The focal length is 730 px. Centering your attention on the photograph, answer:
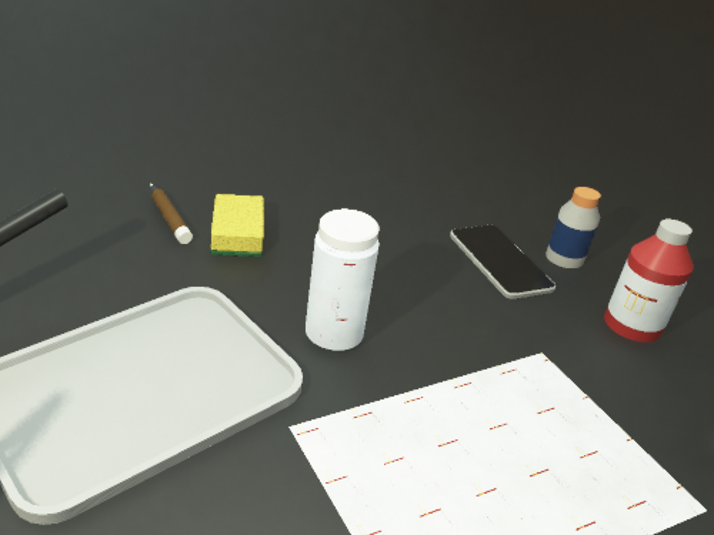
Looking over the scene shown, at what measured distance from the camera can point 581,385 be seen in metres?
0.77

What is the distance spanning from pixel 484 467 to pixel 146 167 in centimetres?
64.3

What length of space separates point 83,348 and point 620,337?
0.58 meters

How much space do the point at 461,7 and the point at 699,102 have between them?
0.65m

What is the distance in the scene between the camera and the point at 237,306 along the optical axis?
804 mm

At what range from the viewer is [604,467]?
689 millimetres

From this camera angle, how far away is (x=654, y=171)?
1.21 m

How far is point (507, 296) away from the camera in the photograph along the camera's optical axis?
87.9 cm

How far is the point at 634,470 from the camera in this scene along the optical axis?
2.268 ft

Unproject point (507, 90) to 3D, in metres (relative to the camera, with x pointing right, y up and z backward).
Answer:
(0.285, 0.341, -1.440)

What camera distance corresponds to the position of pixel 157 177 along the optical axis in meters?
1.01

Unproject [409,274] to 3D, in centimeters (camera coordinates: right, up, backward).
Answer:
(6.1, -0.8, -89.6)

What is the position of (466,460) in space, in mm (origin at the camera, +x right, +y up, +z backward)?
(96, -172, -671)

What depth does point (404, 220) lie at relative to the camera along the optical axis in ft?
3.28

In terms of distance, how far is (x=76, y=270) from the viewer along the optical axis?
81.8cm
